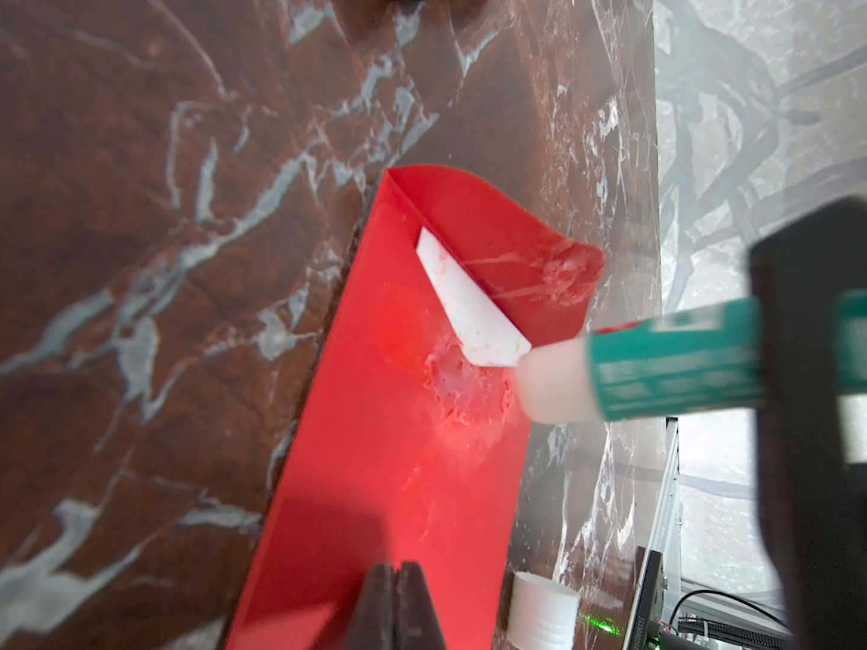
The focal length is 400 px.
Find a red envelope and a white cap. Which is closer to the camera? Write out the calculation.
Red envelope: pixel (400, 481), depth ≈ 10.2 cm
White cap: pixel (543, 603), depth ≈ 14.7 cm
Depths: 10.2 < 14.7
Closer: red envelope
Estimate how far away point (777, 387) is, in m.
0.077
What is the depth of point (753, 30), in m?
0.388
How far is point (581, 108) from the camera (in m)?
0.213
